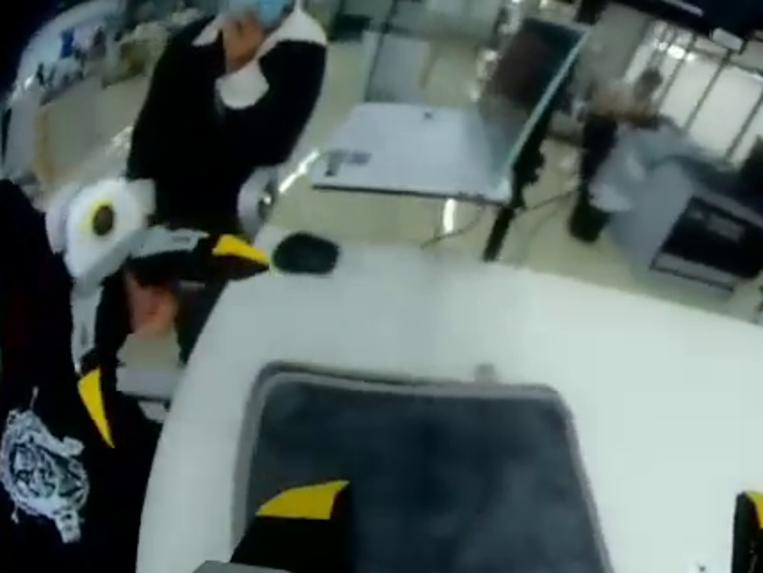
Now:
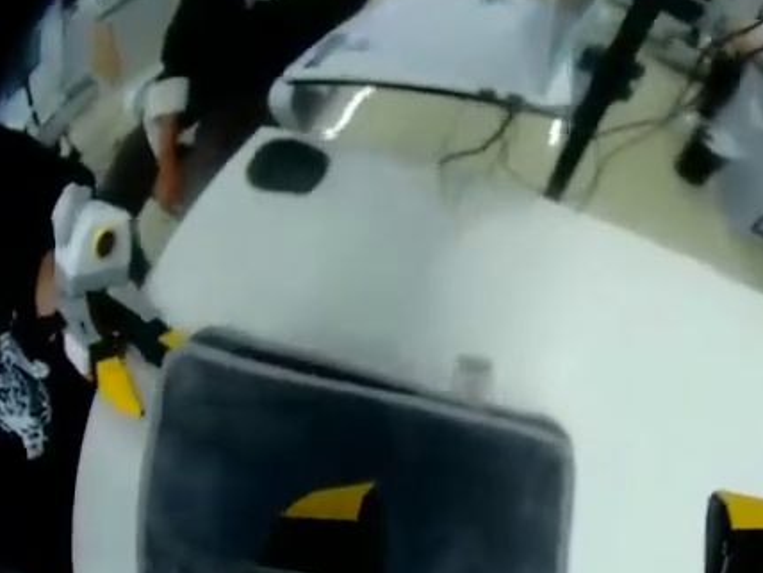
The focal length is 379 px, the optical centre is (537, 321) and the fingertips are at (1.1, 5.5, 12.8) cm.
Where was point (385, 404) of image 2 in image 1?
[430, 397]
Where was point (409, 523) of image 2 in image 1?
[471, 469]
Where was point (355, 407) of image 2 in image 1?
[408, 401]
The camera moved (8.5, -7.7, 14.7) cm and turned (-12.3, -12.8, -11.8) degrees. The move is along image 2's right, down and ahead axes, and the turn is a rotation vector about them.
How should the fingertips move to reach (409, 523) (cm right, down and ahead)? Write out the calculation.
Match in image 1: (471, 469)
Lens distortion: too large to triangulate
Depth: about 21.4 cm
Right of the camera: about -8.5 cm
Down from the camera: about 13.3 cm
Offset = (right, down, depth) - fingertips = (-8.5, 13.3, 21.4) - (1.1, 5.5, 12.8) = (-9.6, 7.8, 8.6) cm
Between the fingers? no
